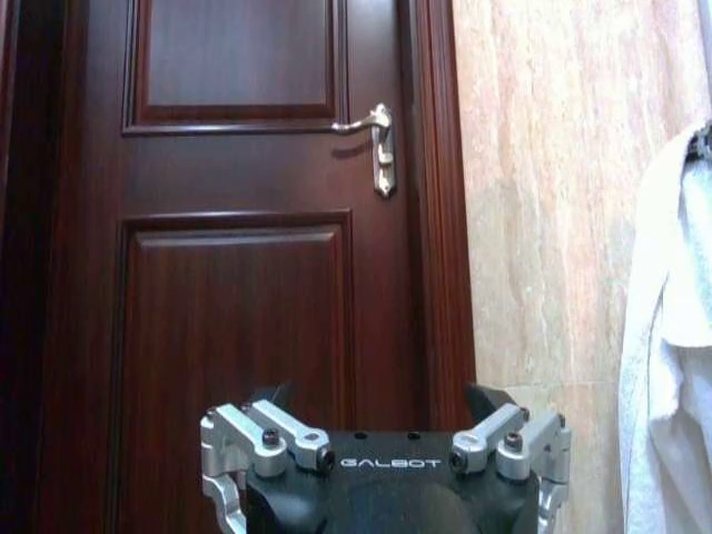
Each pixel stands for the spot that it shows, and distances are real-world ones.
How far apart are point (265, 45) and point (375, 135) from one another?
272 mm

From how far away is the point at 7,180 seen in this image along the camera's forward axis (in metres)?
0.59

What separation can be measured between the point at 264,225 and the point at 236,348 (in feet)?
0.60

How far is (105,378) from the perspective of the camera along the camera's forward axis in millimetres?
650

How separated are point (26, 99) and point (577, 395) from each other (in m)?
1.02

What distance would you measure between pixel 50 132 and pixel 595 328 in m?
1.02

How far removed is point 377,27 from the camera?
2.520ft

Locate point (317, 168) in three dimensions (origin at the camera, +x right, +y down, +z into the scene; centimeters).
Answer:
(-8.9, -14.8, 72.4)

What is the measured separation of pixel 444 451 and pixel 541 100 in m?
0.67

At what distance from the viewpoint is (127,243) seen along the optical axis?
0.68 meters

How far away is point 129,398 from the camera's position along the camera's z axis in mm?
650

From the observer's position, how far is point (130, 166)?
2.295 ft

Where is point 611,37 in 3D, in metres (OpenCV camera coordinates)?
(0.476, -0.329, 0.691)

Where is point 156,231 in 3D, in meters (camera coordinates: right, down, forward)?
(-0.395, -0.051, 0.689)

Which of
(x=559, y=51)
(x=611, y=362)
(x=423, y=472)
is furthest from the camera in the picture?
(x=559, y=51)

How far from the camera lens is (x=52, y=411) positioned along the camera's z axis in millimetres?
636

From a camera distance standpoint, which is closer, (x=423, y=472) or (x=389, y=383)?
(x=423, y=472)

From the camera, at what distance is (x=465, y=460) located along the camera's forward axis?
12.3cm

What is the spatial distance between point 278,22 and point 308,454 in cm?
78.2

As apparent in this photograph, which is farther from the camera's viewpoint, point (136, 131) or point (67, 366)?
point (136, 131)

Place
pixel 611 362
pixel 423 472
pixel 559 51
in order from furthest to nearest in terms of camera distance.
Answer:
1. pixel 559 51
2. pixel 611 362
3. pixel 423 472

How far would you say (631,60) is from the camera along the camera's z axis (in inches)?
27.03
